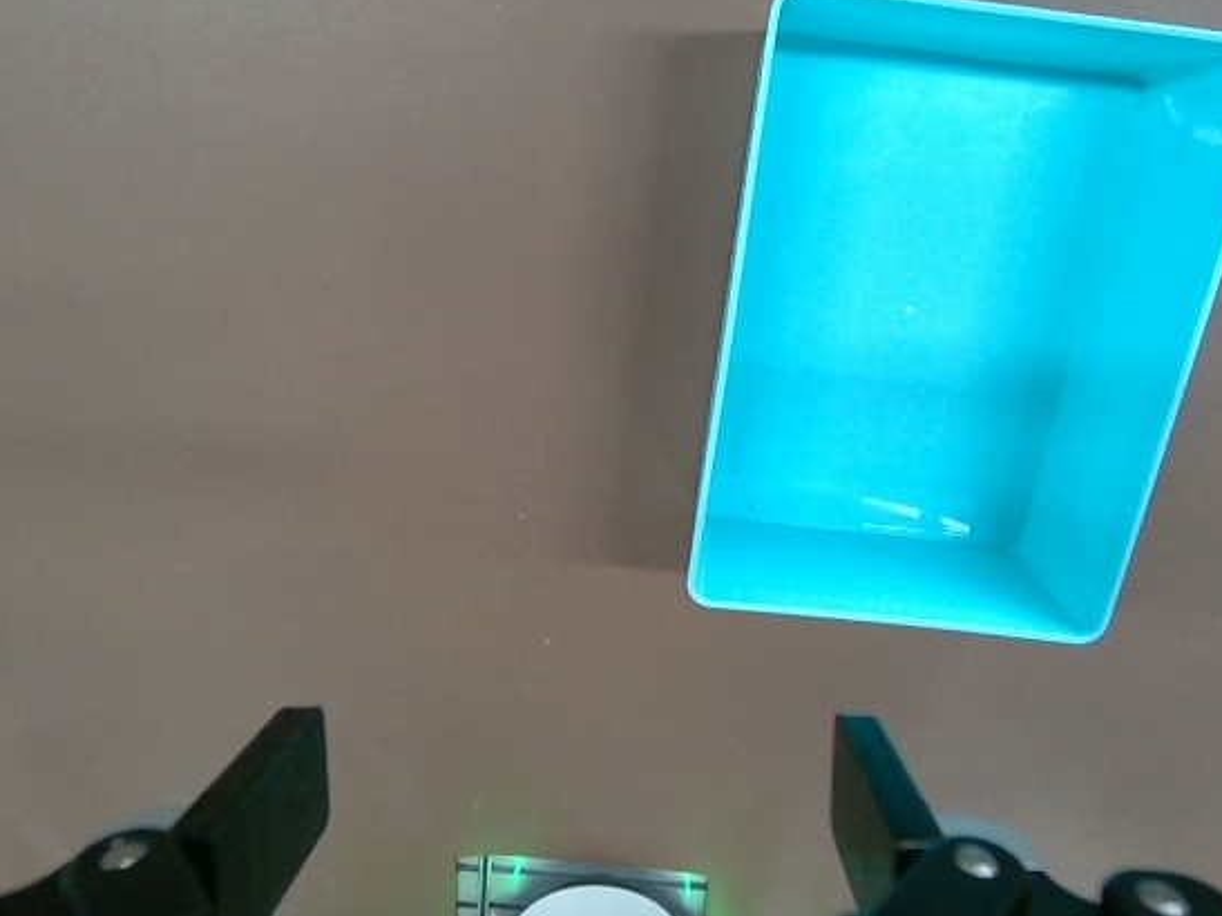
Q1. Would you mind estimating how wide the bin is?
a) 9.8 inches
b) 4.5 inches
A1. a

